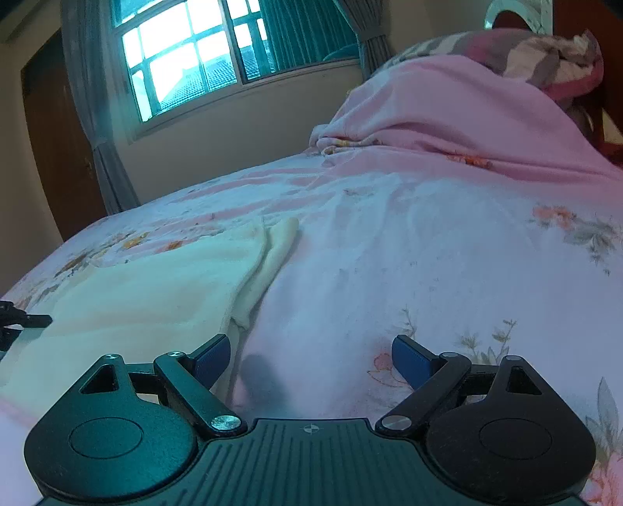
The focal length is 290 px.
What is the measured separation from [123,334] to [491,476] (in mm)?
266

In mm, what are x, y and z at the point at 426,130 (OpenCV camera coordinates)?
(183, -223, 398)

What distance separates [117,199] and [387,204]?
1933mm

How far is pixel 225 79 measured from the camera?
1497mm

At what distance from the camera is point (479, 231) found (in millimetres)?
226

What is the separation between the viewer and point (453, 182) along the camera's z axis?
330mm

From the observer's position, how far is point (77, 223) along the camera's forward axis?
181.0 centimetres

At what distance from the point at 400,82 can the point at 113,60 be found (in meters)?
2.139

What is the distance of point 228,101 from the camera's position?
1467mm

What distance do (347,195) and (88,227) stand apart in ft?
4.239

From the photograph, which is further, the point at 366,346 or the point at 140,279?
the point at 140,279

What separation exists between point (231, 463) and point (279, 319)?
0.145 m

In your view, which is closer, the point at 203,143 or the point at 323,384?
the point at 323,384

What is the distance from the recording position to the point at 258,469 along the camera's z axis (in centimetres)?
4.3

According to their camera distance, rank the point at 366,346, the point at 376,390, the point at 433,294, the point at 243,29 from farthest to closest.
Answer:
the point at 243,29 > the point at 433,294 > the point at 366,346 > the point at 376,390

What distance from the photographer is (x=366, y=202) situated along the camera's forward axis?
0.330 m

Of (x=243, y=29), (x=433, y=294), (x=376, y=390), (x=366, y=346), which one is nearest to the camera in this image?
(x=376, y=390)

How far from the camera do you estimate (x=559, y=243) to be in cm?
18.2

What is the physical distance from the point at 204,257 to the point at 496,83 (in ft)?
1.685

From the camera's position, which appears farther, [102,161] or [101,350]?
[102,161]

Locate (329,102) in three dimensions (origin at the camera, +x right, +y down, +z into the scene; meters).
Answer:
(0.098, -0.955, 1.454)

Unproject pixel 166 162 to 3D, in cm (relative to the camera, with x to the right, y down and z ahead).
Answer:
(-95.4, -70.0, 162.4)

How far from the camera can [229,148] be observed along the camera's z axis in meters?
1.587
